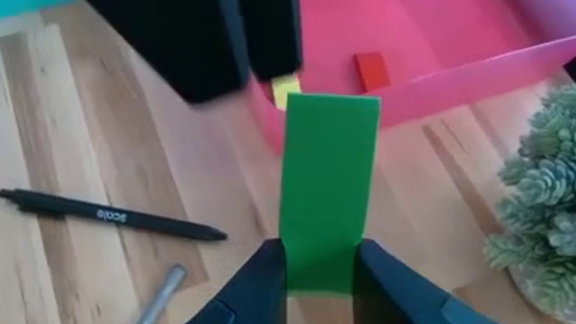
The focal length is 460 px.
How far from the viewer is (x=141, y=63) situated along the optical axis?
1.139ft

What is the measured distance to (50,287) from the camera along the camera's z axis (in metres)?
0.268

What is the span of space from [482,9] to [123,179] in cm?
32.4

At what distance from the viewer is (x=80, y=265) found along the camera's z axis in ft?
0.904

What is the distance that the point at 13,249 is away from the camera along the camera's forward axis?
0.276m

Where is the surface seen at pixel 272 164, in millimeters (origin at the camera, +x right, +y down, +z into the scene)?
(-11, 2, 319)

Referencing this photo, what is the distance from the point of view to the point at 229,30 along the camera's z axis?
73 mm

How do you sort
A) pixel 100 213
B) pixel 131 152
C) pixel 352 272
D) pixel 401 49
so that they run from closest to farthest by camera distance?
pixel 352 272 → pixel 100 213 → pixel 131 152 → pixel 401 49

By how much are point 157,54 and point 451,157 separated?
0.295 m

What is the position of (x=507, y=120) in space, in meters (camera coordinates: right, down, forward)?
(0.166, -0.032, 0.354)

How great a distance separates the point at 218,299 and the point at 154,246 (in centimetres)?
22.4

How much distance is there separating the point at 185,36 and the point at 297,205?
1.73 inches

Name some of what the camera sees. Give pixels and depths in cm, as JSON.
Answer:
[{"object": "red eraser", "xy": [371, 68], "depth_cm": 35.3}, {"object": "green eraser", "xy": [323, 189], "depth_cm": 10.0}]

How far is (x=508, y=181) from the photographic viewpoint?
25.2cm

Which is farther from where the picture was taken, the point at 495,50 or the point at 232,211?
the point at 495,50

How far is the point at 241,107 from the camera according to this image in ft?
1.108

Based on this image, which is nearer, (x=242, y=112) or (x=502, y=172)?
(x=502, y=172)

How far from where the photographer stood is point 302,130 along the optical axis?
0.319 ft
